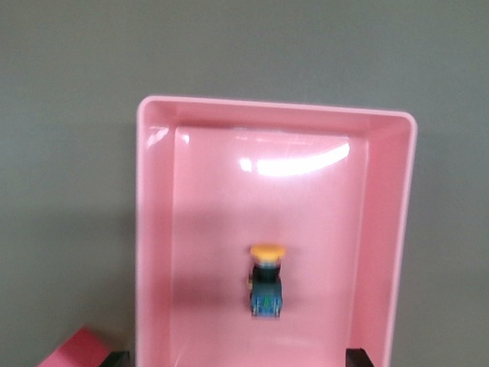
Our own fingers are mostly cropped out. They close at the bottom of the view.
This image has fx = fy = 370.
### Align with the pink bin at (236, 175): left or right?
Left

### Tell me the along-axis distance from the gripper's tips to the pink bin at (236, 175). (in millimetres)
About 261 millimetres

